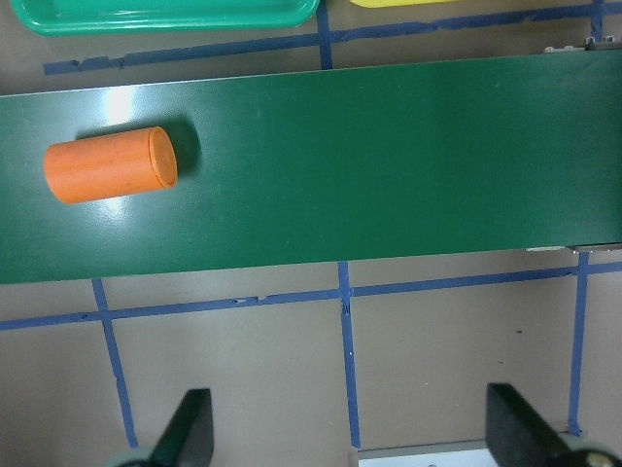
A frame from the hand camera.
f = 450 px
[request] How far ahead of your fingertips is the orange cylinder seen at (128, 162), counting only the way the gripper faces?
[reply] The fingertips would draw even with the orange cylinder seen at (128, 162) after a forward move of 6.8 in.
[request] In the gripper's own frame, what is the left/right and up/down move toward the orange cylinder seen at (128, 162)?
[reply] The in-plane displacement from the gripper axis to the orange cylinder seen at (128, 162) amounts to 5.7 in left and 3.5 in up.
